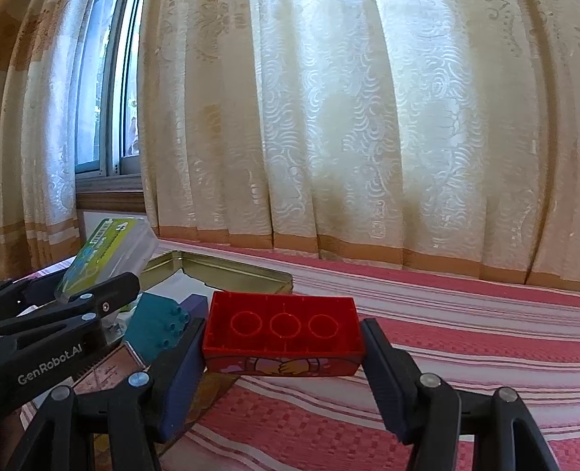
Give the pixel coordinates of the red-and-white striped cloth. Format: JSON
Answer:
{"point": [481, 362]}
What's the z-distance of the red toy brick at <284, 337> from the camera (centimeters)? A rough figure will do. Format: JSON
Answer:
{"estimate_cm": 11}
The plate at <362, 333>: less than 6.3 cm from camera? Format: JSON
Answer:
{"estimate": null}
